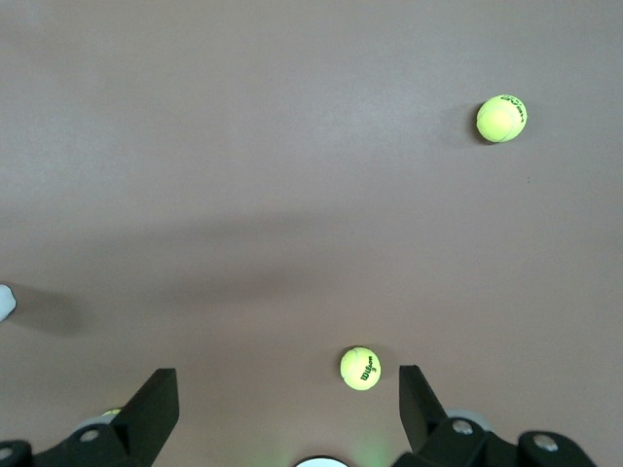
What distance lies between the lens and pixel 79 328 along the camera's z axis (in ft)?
2.212

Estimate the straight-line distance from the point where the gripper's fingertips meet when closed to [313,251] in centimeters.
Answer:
46.9

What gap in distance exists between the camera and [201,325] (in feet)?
2.184

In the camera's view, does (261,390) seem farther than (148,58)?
Yes

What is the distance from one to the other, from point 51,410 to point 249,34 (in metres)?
0.768

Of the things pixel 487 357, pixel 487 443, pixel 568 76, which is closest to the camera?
pixel 487 443

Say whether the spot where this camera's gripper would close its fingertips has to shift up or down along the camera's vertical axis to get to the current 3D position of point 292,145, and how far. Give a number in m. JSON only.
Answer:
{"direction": "up", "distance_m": 0.202}

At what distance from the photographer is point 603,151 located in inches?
22.96

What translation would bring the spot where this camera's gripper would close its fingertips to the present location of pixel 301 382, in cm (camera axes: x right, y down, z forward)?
(-1.2, 20.9, 51.9)

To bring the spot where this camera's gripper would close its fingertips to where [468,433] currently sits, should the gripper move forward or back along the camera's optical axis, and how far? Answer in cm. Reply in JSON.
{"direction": "back", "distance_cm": 6.3}

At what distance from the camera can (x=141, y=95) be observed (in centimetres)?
58.7

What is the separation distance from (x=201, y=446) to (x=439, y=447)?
2.472ft

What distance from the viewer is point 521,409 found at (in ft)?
2.232

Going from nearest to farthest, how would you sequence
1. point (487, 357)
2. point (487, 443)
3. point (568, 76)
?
point (487, 443), point (568, 76), point (487, 357)

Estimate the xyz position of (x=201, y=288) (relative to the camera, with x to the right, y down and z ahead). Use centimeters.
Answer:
(-19.5, 9.3, 65.1)

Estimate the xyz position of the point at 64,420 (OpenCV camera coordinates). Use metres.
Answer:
(-0.478, 0.357, 0.715)

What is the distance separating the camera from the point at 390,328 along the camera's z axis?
2.150ft

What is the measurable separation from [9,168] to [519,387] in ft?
3.136

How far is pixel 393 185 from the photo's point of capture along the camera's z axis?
605 millimetres

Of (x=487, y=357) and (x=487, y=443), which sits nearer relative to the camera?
(x=487, y=443)

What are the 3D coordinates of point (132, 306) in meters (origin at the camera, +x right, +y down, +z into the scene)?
(-0.320, 0.127, 0.663)

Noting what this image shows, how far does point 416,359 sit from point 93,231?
601mm

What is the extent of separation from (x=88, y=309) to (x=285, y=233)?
38.3cm

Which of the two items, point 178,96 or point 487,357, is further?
point 487,357

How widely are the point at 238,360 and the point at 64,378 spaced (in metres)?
0.332

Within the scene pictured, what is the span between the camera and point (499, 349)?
65.8cm

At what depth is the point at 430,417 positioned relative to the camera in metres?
0.114
